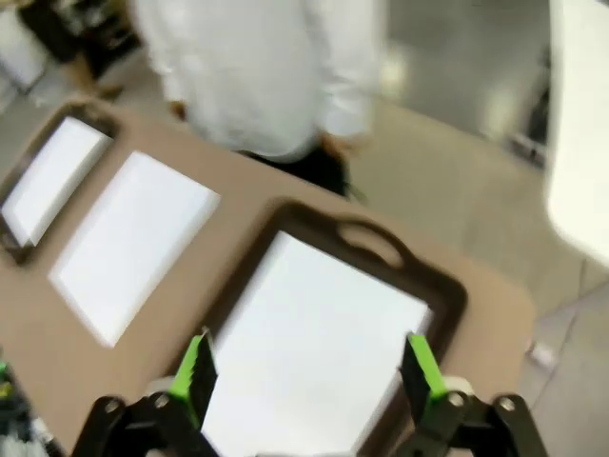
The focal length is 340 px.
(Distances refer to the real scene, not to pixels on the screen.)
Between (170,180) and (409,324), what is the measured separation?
441mm

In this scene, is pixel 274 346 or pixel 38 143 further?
pixel 38 143

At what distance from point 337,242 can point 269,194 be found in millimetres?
131

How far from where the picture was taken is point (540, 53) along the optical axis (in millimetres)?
1792

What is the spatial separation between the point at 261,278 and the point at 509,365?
35.0cm

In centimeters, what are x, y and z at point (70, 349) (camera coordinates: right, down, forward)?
(-39.3, 18.3, 45.6)

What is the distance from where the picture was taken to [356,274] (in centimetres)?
43.9

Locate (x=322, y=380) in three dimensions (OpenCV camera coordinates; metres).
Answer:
(0.019, 0.169, 0.392)

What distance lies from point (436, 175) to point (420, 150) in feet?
0.51

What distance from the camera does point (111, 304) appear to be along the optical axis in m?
0.48

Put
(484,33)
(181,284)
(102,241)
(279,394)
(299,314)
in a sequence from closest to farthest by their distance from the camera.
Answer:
1. (279,394)
2. (299,314)
3. (181,284)
4. (102,241)
5. (484,33)

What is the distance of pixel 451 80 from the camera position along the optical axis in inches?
68.27

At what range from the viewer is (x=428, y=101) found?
5.511 feet

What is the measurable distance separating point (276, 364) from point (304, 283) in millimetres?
110

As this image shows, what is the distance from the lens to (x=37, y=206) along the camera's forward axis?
1.941ft

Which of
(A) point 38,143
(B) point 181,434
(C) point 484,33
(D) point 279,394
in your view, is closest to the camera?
(B) point 181,434

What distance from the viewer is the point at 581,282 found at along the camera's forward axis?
47.48 inches

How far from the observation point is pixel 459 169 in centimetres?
149.1

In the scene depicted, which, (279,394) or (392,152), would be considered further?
(392,152)

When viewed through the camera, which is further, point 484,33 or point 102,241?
point 484,33

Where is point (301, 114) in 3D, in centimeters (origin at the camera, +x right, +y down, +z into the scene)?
(-1.0, -23.3, 61.1)

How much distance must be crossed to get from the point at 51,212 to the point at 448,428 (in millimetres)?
758

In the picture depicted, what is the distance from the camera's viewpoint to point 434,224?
4.598 feet
